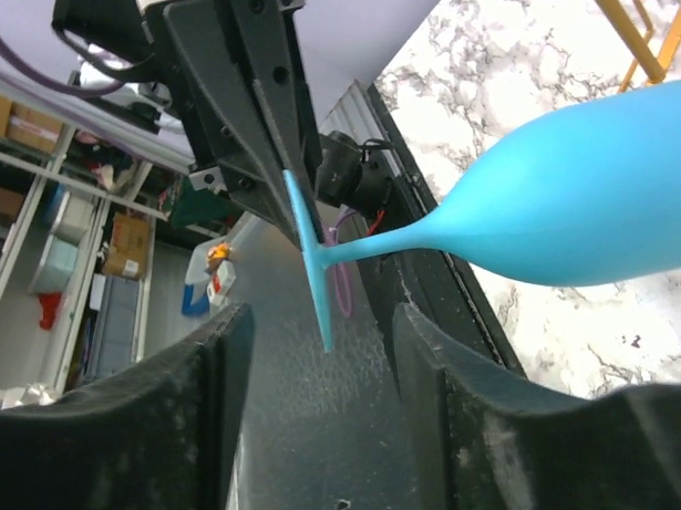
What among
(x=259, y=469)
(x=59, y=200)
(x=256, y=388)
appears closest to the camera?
(x=259, y=469)

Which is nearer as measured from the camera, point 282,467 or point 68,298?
point 282,467

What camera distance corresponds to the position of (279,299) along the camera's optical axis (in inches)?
31.00

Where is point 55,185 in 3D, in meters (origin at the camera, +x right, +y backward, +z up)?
(-1.638, -2.466, 0.402)

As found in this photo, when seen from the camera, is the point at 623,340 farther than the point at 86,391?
Yes

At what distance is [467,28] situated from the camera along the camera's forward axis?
0.610m

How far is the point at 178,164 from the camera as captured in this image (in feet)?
2.630

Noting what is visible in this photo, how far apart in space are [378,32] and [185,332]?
8.254 ft

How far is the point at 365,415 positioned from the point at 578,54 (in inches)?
18.58

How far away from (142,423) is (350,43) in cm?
79.7

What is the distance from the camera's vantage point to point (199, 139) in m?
0.239

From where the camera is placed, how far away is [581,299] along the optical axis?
37.7cm

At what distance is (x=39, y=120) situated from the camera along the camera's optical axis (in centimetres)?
199.4

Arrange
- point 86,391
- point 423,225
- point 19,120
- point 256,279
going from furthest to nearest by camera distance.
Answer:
point 19,120 > point 256,279 > point 423,225 > point 86,391

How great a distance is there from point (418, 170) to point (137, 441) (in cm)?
57.0

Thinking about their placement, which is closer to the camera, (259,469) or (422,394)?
(422,394)

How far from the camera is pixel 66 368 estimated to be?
186.3 cm

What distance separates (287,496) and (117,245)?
7.113 feet

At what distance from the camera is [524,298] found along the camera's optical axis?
1.379ft

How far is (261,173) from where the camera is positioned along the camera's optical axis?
0.649 feet

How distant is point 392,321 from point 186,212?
2227mm

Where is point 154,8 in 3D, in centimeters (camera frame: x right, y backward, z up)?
(-8.4, -19.3, 11.1)

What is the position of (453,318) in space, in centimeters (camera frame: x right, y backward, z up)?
(12.5, -47.9, -7.0)
